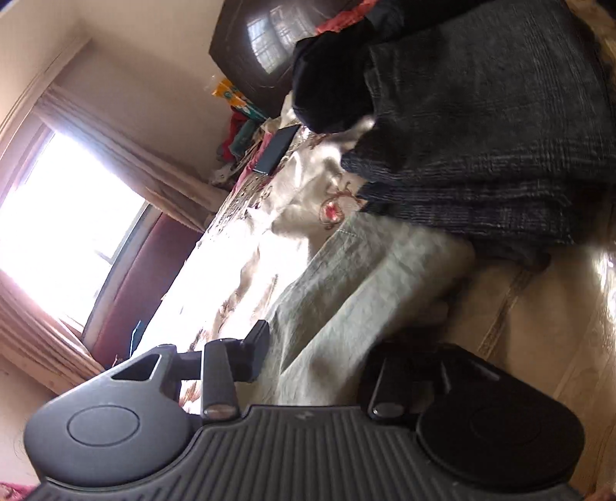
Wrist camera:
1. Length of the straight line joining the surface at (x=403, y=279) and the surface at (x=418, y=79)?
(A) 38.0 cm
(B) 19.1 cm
(B) 19.1 cm
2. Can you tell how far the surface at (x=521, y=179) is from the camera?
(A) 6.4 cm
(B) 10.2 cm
(B) 10.2 cm
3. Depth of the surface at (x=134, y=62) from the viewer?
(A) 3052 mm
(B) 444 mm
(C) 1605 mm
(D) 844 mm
(C) 1605 mm
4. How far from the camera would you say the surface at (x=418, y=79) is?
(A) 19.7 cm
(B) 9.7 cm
(A) 19.7 cm
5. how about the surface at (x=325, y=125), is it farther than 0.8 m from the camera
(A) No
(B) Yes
(A) No
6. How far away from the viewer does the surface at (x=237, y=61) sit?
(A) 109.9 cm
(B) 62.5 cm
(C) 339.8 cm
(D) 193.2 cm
(A) 109.9 cm
